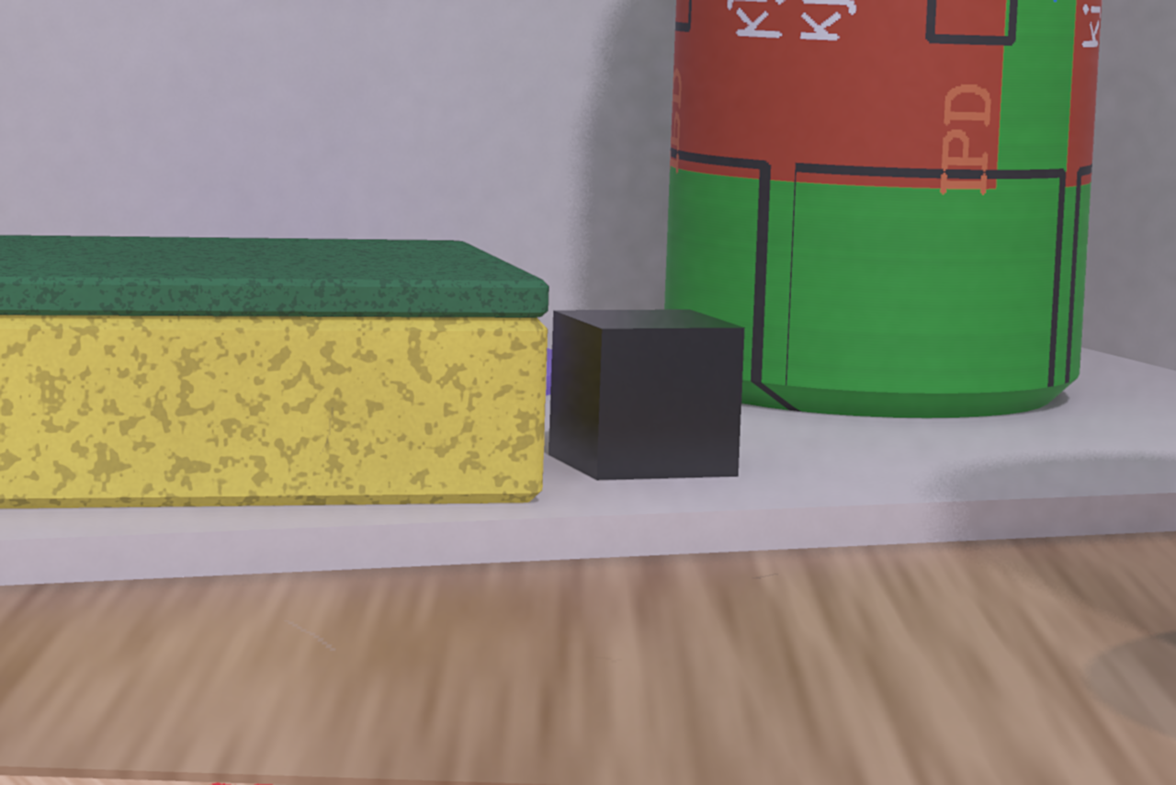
Operator: how far is the block seen at (x=646, y=393) from the spot at (x=1057, y=142) in real life
Robot: 5.1 inches.
Operator: how far is the spot at (x=992, y=383) from the spot at (x=128, y=257) in real life
Robot: 7.3 inches.
Operator: how far is the spot at (x=822, y=436) from the spot at (x=504, y=133) in real life
Robot: 6.4 inches.
Operator: how far is the spot at (x=786, y=712) from the spot at (x=607, y=381) in real life
Robot: 5.2 inches.
Operator: How far is the block seen at (x=646, y=393) from where the picture was taken?
Robot: 19.5 inches.
Operator: In this picture, how far from the camera is the spot at (x=786, y=712)?
Robot: 14.5 inches.
